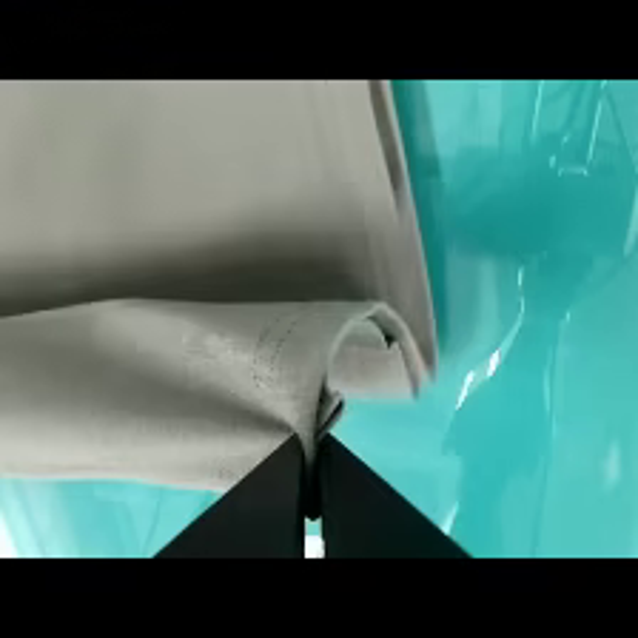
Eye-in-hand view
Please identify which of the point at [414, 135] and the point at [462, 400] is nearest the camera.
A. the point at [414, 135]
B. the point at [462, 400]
A
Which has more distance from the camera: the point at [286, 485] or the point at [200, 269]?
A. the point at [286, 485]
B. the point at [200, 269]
B
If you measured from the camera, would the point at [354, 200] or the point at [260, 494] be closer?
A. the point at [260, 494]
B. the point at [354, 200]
A
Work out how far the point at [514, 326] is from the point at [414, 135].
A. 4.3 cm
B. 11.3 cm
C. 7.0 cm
C
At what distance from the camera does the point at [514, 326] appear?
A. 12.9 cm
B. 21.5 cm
B
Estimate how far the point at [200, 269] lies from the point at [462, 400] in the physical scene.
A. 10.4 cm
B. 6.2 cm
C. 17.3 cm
A
